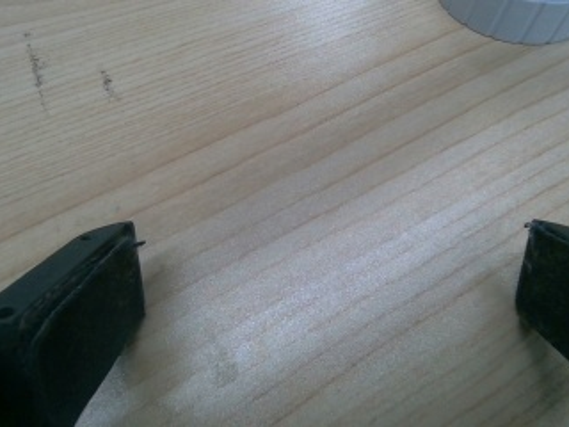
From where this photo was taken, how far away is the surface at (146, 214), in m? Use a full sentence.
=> In camera coordinates, the surface at (146, 214) has a depth of 0.108m.
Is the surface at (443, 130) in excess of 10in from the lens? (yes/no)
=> no
